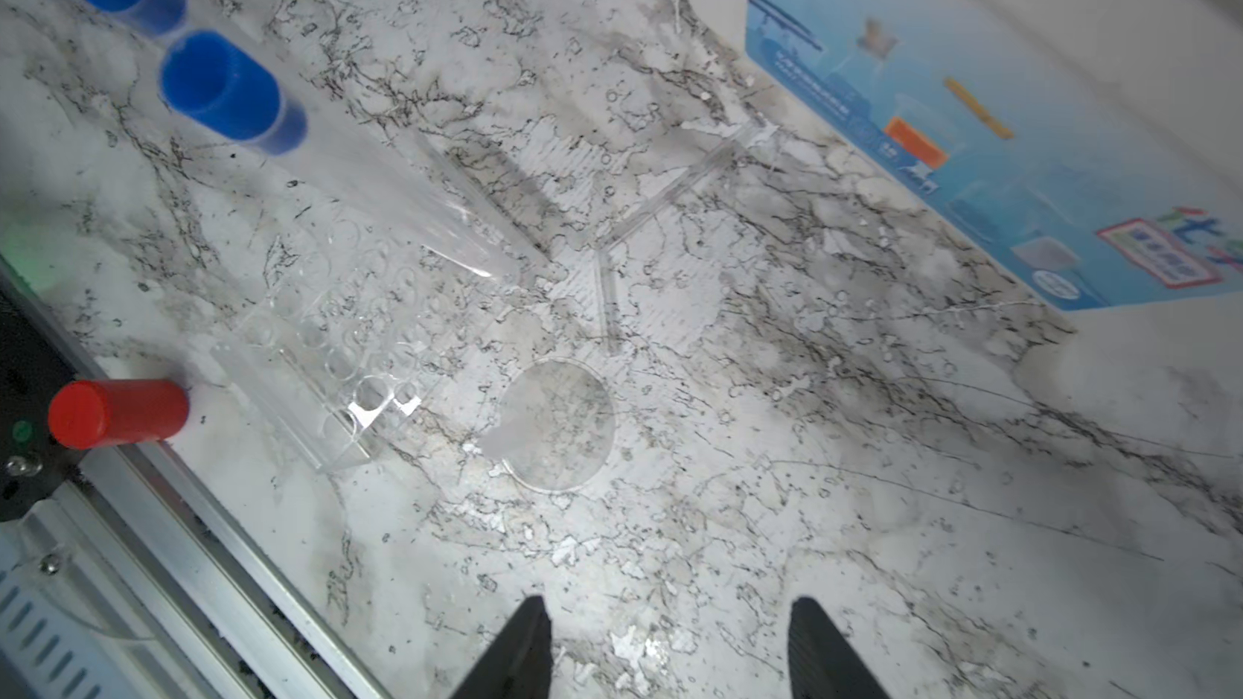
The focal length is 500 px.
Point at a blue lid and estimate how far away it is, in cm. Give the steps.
Pixel: (218, 85)
Edge pixels: (202, 123), (240, 50)
Apparent span = sqrt((240 - 202)^2 + (123 - 50)^2) = 82 px
Real span ≈ 1.5 cm
Distance = focal length * real span / apparent span = 500 * 1.5 / 82 = 9.1 cm
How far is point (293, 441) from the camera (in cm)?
25.7
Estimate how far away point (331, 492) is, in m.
0.253
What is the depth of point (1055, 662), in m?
0.227
